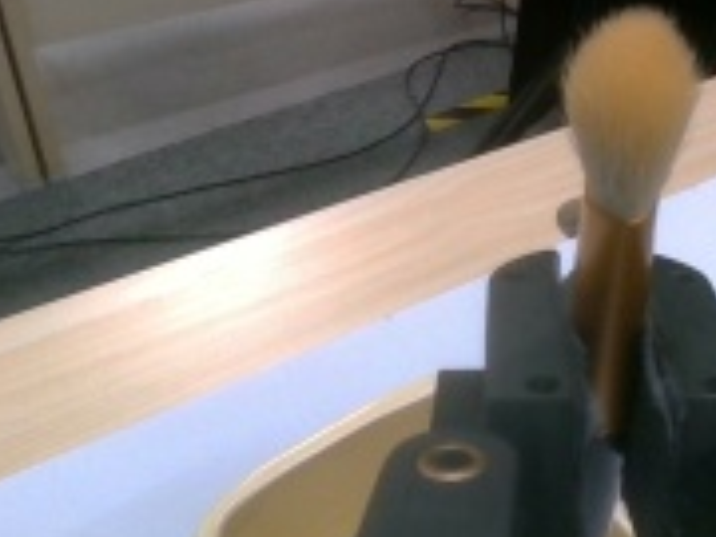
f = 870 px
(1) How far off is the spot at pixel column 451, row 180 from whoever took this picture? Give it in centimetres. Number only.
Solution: 49
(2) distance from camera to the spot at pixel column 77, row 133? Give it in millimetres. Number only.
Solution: 1605
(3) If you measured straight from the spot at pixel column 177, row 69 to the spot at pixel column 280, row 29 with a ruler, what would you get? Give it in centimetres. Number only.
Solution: 25
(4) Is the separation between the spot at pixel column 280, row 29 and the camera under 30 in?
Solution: no
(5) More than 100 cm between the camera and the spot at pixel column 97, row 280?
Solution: yes
